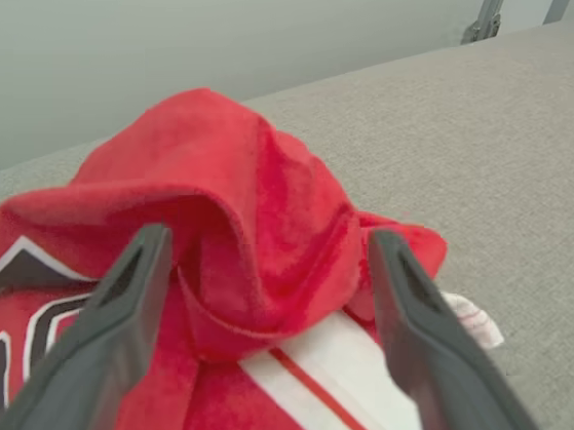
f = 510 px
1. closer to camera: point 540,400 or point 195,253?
Point 195,253.
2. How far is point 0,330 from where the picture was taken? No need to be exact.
About 6 in.
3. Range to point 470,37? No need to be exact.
About 45 in.
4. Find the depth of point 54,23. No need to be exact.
About 23 in.
